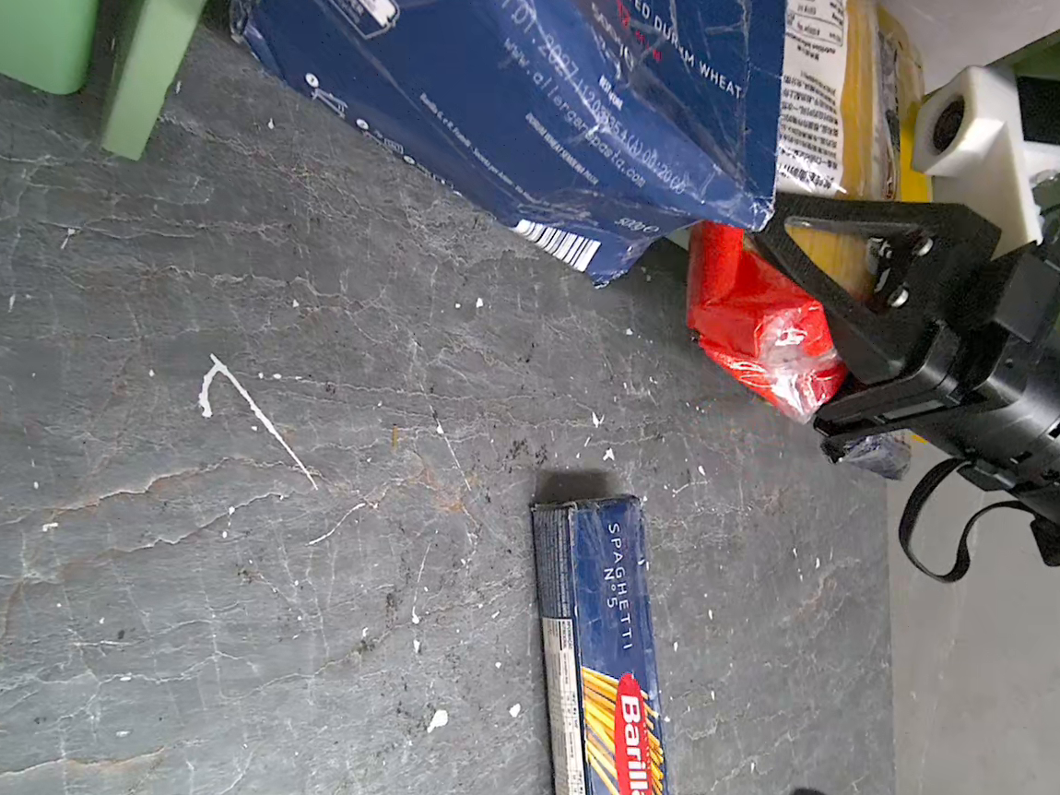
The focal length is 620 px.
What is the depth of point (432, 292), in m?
0.34
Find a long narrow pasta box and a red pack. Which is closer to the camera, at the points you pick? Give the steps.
Long narrow pasta box: at (603, 695), depth ≈ 34.3 cm
Red pack: at (757, 322), depth ≈ 23.6 cm
Depths: 23.6 < 34.3
Closer to the camera: red pack
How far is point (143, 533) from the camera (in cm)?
24.2
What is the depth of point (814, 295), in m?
0.23
